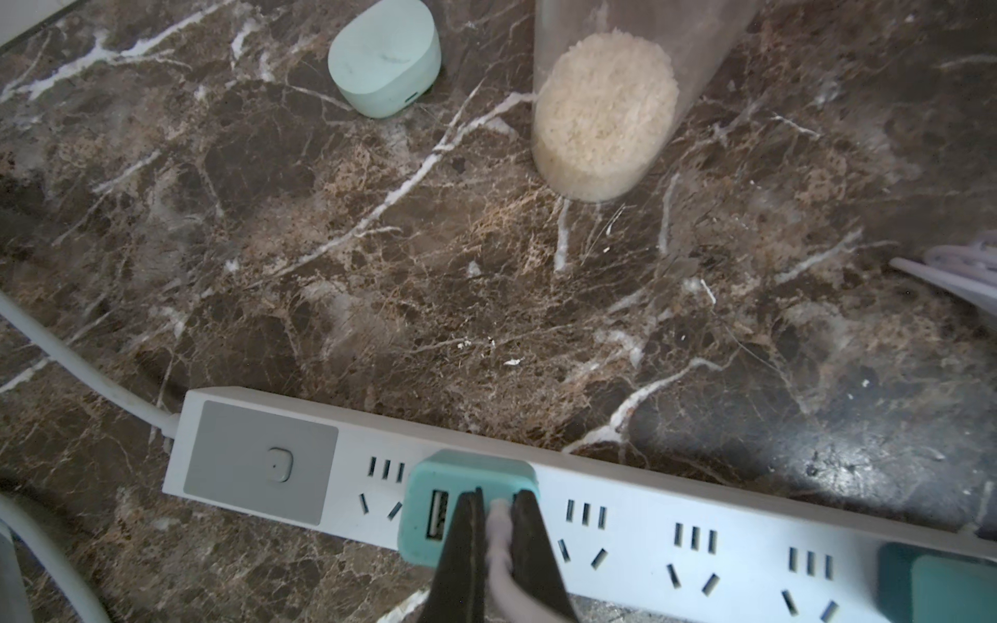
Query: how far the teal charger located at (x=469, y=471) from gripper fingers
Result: Around 0.016 meters
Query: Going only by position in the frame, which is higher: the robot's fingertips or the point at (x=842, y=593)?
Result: The robot's fingertips
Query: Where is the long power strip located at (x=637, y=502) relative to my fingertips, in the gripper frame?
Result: Right by 0.057 meters, down by 0.038 meters, forward by 0.029 meters
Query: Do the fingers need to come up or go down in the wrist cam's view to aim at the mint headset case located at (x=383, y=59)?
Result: Up
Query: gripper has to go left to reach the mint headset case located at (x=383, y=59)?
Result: Yep
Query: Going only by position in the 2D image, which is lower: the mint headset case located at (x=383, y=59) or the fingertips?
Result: The fingertips
